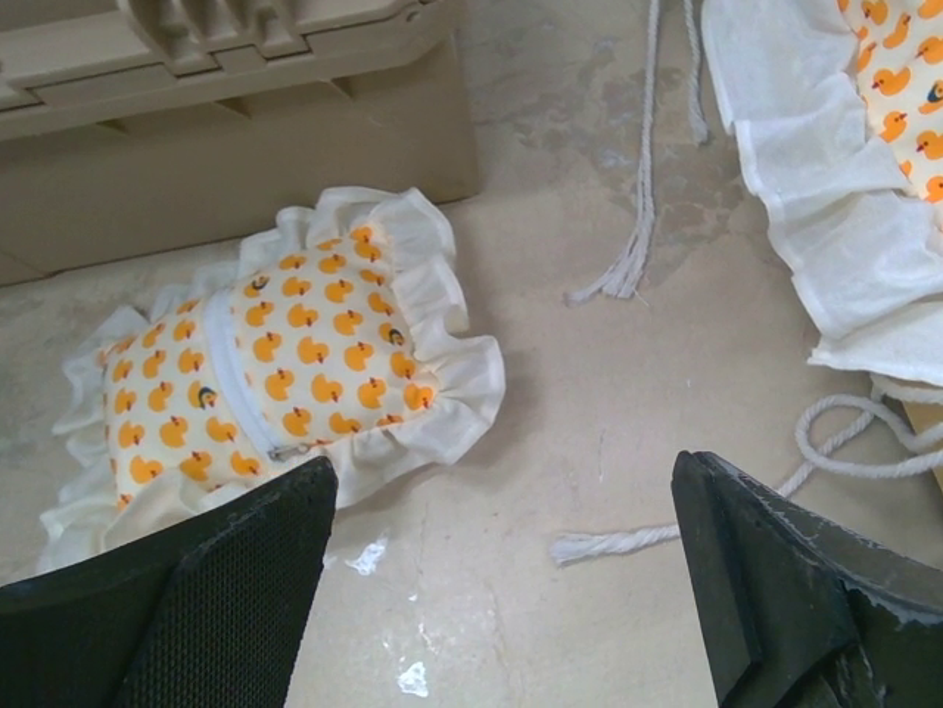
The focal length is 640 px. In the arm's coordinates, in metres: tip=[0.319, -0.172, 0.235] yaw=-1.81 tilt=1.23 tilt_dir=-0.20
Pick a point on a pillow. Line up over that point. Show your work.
Pillow: at (289, 362)
Where the gripper would land: (569, 549)
Error right in the picture: about -0.145 m
Error up in the picture: about 0.090 m
Picture right, in the arm's axes = (cos(yaw), sin(yaw)) = (cos(-1.81), sin(-1.81)) = (-0.237, -0.972)
Picture up, in the arm's axes = (-sin(yaw), cos(yaw)) = (0.972, -0.237)
Move = error right * picture right + error up * picture up = -0.145 * (-0.237, -0.972) + 0.090 * (0.972, -0.237) = (0.122, 0.120) m
Target = tip + move = (0.319, -0.172) + (0.122, 0.120) = (0.441, -0.052) m
Length of the move = sqrt(0.122^2 + 0.120^2) = 0.171 m
Lined up before moving (within 0.02 m)? 0.171 >= 0.02, so no
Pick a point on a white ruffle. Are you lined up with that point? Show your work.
White ruffle: at (380, 453)
Where the gripper would land: (569, 549)
Error right in the picture: about -0.099 m
Error up in the picture: about 0.046 m
Picture right, in the arm's axes = (cos(yaw), sin(yaw)) = (cos(-1.81), sin(-1.81)) = (-0.237, -0.972)
Picture up, in the arm's axes = (-sin(yaw), cos(yaw)) = (0.972, -0.237)
Move = error right * picture right + error up * picture up = -0.099 * (-0.237, -0.972) + 0.046 * (0.972, -0.237) = (0.068, 0.085) m
Target = tip + move = (0.319, -0.172) + (0.068, 0.085) = (0.387, -0.087) m
Length of the move = sqrt(0.068^2 + 0.085^2) = 0.109 m
Lined up (within 0.02 m)? 0.109 >= 0.02, so no
